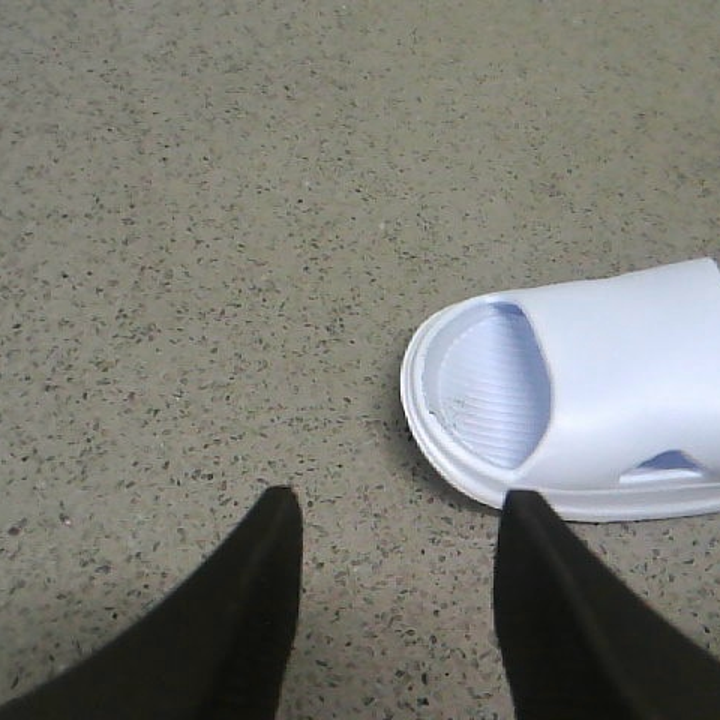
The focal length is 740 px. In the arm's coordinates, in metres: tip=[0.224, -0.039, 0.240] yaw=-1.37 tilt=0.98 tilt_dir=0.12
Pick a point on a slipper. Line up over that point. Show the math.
Slipper: at (647, 393)
Spot straight below the gripper: (329, 695)
Offset right in the image ≈ 0.098 m
Offset up in the image ≈ 0.090 m
Image right, in the arm's axes = (cos(yaw), sin(yaw)) = (cos(-1.37), sin(-1.37)) = (0.199, -0.980)
Image up, in the arm's axes = (-sin(yaw), cos(yaw)) = (0.980, 0.199)
Move = offset right × image right + offset up × image up = 0.098 × (0.199, -0.980) + 0.090 × (0.980, 0.199) = (0.108, -0.078) m
Target = tip + move = (0.224, -0.039) + (0.108, -0.078) = (0.332, -0.117) m
Distance to move = √(0.108² + (-0.078)²) = 0.133 m
Lined up before moving (within 0.02 m)? 0.133 ≥ 0.02, so no
